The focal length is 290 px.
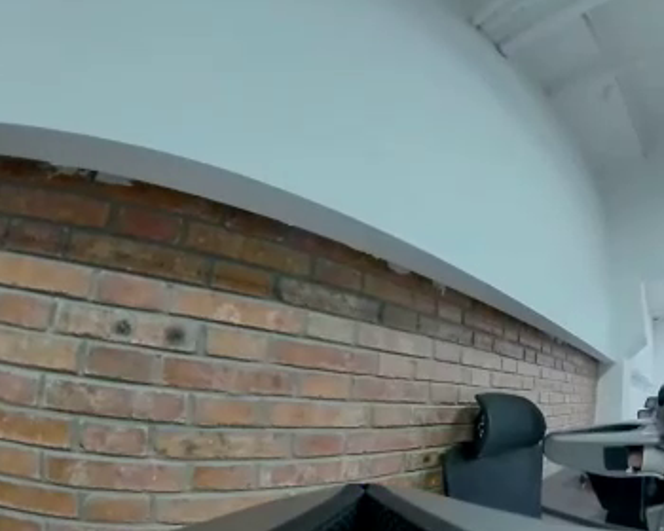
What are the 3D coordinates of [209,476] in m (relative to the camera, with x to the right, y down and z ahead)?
(-0.218, 0.339, 0.377)

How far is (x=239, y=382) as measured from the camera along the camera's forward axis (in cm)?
45.4

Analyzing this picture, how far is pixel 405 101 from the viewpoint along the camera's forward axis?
0.65 meters

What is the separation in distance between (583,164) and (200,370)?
2579 mm

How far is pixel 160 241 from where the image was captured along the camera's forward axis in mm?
462

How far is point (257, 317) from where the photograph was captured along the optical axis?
501 millimetres

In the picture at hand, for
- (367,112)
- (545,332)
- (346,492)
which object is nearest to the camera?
(346,492)

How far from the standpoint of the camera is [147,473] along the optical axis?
13.31 inches

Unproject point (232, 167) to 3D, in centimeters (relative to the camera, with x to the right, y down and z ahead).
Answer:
(-14.0, -14.1, 40.8)

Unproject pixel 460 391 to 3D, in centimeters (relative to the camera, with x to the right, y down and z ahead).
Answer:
(36.2, 34.4, 69.8)

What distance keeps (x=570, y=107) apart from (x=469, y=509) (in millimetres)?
2649

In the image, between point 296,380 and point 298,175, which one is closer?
point 298,175

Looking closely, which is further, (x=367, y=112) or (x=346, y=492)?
(x=367, y=112)

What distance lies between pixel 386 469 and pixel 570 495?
906 mm

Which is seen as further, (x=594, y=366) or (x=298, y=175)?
(x=594, y=366)

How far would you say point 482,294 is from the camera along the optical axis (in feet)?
2.37

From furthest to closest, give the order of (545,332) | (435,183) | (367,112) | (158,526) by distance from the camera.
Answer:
(545,332), (435,183), (367,112), (158,526)

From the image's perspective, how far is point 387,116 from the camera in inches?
23.75

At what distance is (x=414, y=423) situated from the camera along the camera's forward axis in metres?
0.60

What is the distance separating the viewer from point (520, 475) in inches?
22.98

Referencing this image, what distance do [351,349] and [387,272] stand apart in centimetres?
20.9

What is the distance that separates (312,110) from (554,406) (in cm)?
150.7

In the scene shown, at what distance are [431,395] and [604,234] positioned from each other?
7.012 feet
